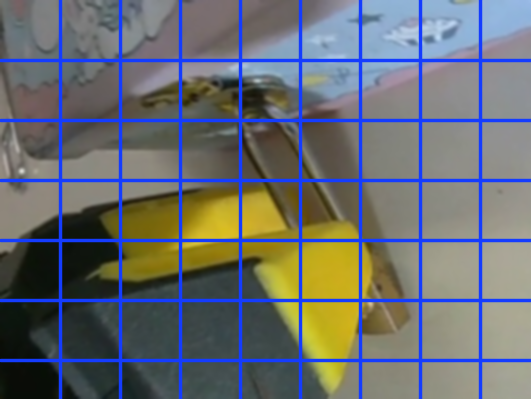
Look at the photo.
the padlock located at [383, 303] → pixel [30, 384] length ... 9.3 centimeters.
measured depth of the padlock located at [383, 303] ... 18.7 centimeters.
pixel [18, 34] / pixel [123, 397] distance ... 13.8 centimeters.
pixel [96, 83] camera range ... 18.2 centimeters.
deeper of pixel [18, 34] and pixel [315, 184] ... Pixel [18, 34].
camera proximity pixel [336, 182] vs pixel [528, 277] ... Pixel [528, 277].
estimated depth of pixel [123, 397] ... 13.9 centimeters.
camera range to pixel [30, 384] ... 16.1 centimeters.
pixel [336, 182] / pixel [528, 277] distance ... 7.4 centimeters.
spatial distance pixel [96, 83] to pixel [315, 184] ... 6.2 centimeters.
